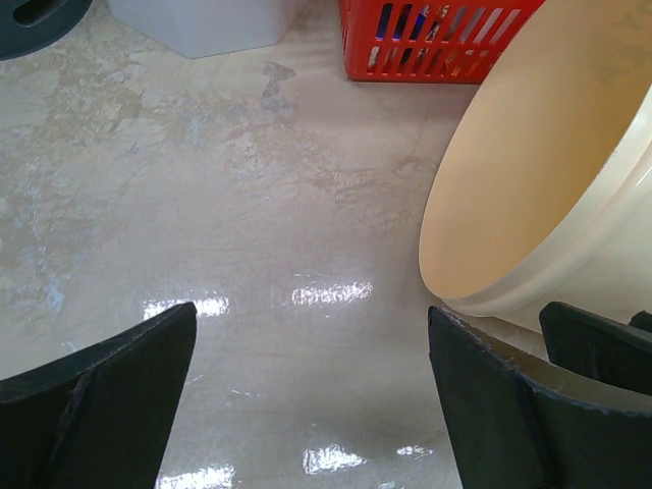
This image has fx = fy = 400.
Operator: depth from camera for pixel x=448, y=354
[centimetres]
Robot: The depth is 12.1 cm.
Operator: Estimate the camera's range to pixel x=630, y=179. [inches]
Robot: 6.1 in, roughly.
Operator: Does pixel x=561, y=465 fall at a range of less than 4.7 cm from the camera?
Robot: No.
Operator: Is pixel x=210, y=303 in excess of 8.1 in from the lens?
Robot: Yes.
